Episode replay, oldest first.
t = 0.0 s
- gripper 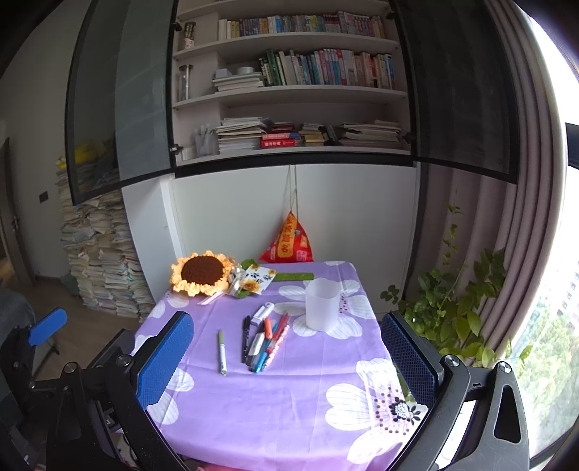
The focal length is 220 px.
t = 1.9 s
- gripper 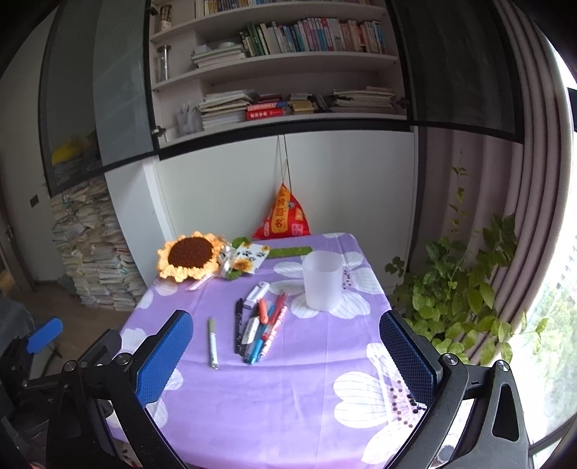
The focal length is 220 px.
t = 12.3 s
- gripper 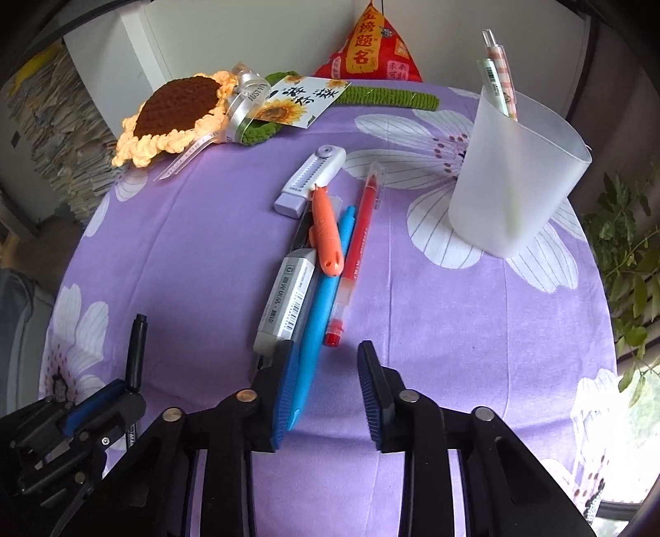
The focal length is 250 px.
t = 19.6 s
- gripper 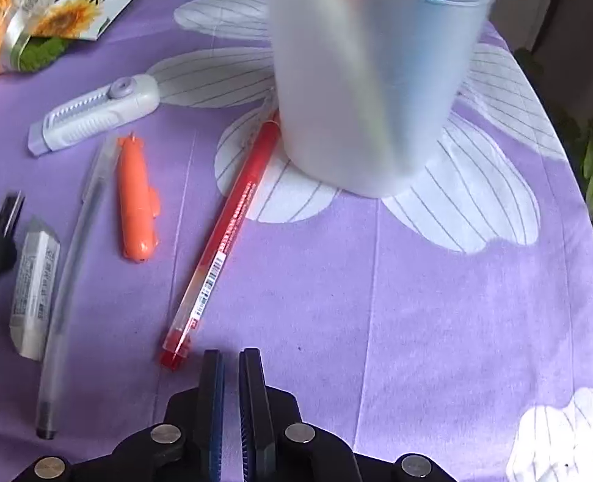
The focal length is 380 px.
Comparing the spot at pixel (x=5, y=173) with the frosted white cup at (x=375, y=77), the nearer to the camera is the frosted white cup at (x=375, y=77).
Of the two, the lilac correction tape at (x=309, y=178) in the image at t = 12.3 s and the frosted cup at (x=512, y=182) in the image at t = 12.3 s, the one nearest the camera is the frosted cup.
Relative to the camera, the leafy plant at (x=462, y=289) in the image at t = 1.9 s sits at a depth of 49.7 cm.
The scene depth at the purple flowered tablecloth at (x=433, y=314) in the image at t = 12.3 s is 13.7 cm.
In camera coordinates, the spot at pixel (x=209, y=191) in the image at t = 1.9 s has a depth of 80.8 cm.
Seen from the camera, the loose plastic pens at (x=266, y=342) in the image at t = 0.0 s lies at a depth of 42.8 cm.
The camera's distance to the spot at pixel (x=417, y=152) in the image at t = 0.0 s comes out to 76.5 cm.
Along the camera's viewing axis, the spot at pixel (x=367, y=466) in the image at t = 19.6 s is 7.2 cm out.
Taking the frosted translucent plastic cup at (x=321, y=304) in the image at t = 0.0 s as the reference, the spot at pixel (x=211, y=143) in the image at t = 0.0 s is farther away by 39.0 cm.
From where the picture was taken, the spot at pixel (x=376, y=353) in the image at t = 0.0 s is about 38.6 cm away.
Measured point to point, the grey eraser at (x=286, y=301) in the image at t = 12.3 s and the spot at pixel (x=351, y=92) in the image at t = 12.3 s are 25.2 cm apart.
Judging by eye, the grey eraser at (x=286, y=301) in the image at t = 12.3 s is 13.0 cm from the camera.
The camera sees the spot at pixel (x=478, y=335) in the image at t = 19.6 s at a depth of 13.3 cm.
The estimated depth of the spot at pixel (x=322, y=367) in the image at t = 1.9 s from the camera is 30.4 cm.
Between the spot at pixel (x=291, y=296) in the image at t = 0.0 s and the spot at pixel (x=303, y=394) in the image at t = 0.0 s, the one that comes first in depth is the spot at pixel (x=303, y=394) in the image at t = 0.0 s.
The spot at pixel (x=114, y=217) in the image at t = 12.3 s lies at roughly 22.0 cm from the camera.
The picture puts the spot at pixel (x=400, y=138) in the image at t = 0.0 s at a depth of 84.0 cm.
